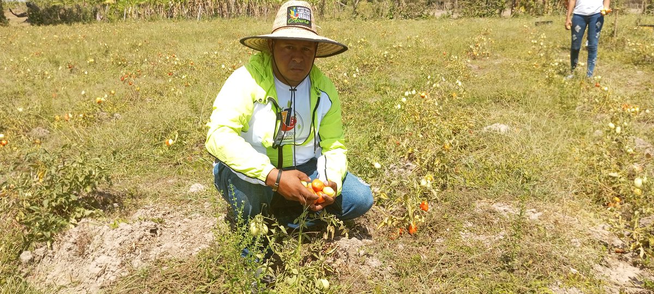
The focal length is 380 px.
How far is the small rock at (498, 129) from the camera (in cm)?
374.1
